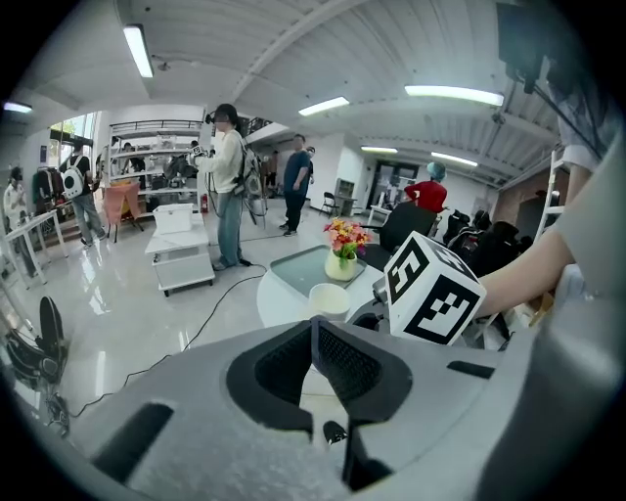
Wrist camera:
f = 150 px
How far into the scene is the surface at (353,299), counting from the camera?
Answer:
0.40 meters
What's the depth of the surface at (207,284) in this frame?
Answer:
1.15 meters
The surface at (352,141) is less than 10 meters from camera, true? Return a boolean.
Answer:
true
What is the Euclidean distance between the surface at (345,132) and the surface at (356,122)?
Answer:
0.82 meters
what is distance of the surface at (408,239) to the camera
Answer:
0.14 meters
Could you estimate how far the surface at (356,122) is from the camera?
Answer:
2.94 meters
